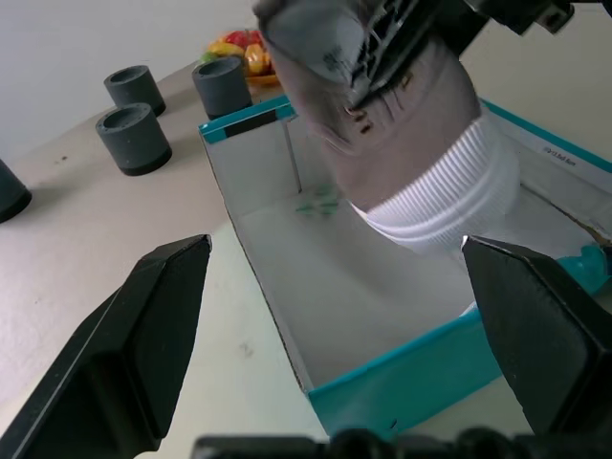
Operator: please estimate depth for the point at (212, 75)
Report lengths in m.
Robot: About 0.446m from the camera.
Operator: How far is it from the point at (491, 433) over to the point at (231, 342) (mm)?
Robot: It comes to 213mm.
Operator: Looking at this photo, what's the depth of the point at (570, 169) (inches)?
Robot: 8.0in or so.
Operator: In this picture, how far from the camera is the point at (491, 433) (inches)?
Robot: Its depth is about 2.0in.
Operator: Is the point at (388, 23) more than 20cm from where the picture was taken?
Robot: no
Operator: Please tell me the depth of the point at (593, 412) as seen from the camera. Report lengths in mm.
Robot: Maybe 63mm.
